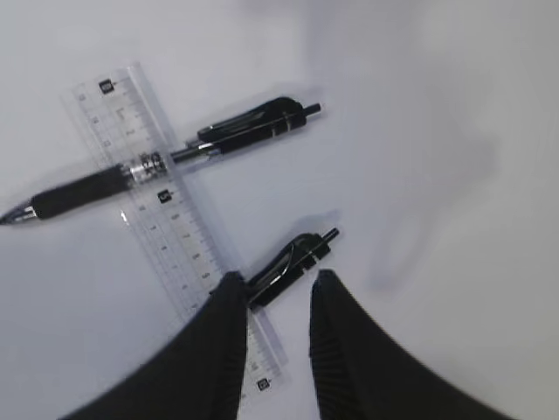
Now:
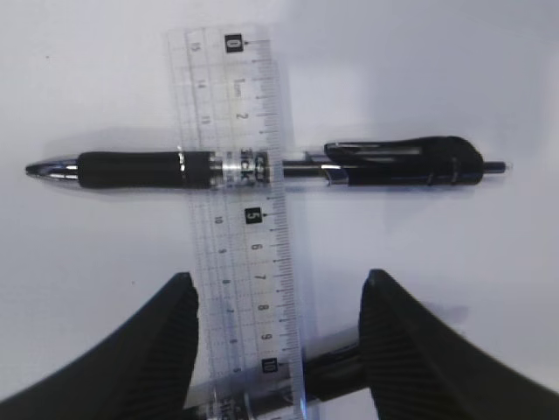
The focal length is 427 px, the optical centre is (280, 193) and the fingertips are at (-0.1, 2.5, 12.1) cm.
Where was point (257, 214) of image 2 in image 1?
[167, 194]
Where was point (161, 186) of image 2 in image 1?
[96, 200]
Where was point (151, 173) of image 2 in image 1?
[85, 192]
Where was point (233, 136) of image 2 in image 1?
[130, 148]
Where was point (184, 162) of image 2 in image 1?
[104, 177]
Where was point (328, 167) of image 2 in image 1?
[204, 146]
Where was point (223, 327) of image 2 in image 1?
[174, 280]
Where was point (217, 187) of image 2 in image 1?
[133, 186]
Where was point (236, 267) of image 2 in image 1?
[167, 235]
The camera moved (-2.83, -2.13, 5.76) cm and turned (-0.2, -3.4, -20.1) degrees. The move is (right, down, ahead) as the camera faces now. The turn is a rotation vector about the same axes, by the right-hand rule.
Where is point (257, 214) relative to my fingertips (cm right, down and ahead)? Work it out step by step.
Same point in image 1: (167, 194)
Lens distortion: small
Without the rotation = (167, 194) rotated by (0.2, 3.4, 20.1) degrees = (200, 159)
Parallax in x = 200 - 257 = -57 px
Pixels from centre = 200 - 280 = -80 px
Depth = (focal length × move right - pixels from centre × move ahead) / parallax = (427 × (-2.83) - (-80) × 5.76) / (-57) = (-1208.41 - (-460.8)) / (-57) = -747.61 / (-57) = 13.1 cm
Right of the camera = (x - centre x) × depth / focal length = (257 - 280) × 13.1 / 427 = -0.7 cm
Down from the camera = (y - centre y) × depth / focal length = (214 - 193) × 13.1 / 427 = 0.6 cm
Offset = (right, down, depth) - fingertips = (-0.7, 0.6, 13.1) - (-0.1, 2.5, 12.1) = (-0.6, -1.9, 1.0) cm
Is that point where the fingertips would close? no
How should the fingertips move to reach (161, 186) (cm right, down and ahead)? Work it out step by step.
Same point in image 1: (96, 200)
Lens distortion: small
Without the rotation = (96, 200) rotated by (0.2, 3.4, 20.1) degrees = (134, 141)
Parallax in y = 141 - 186 = -45 px
Pixels from centre = 141 - 193 = -52 px
Depth = (focal length × move down - pixels from centre × move ahead) / parallax = (427 × (-2.13) - (-52) × 5.76) / (-45) = (-909.51 - (-299.52)) / (-45) = -609.99 / (-45) = 13.6 cm
Right of the camera = (x - centre x) × depth / focal length = (161 - 280) × 13.6 / 427 = -3.8 cm
Down from the camera = (y - centre y) × depth / focal length = (186 - 193) × 13.6 / 427 = -0.2 cm
Offset = (right, down, depth) - fingertips = (-3.8, -0.2, 13.6) - (-0.1, 2.5, 12.1) = (-3.7, -2.7, 1.5) cm
Is that point where the fingertips would close? no
